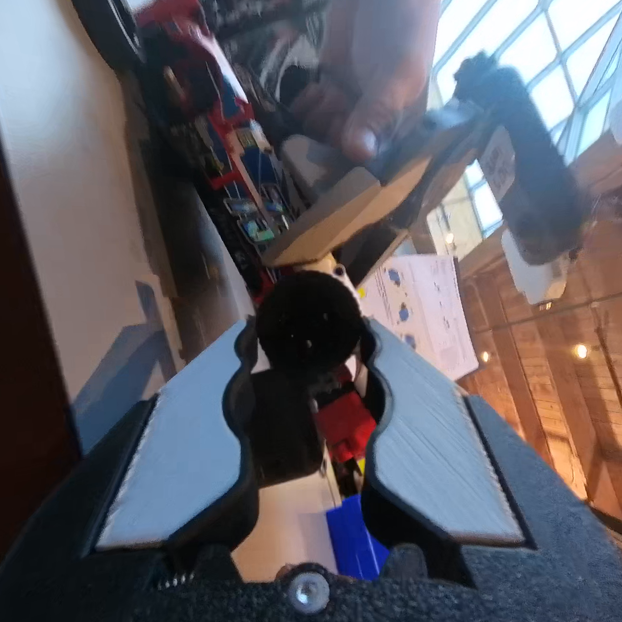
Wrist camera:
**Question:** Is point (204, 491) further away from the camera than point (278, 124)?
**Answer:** no

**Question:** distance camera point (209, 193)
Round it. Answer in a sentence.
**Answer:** The distance between the camera and point (209, 193) comes out to 8 inches.

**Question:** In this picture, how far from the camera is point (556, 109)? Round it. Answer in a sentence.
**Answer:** The range from the camera to point (556, 109) is 205 inches.

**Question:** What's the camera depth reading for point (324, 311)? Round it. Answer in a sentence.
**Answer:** The depth of point (324, 311) is 6 inches.

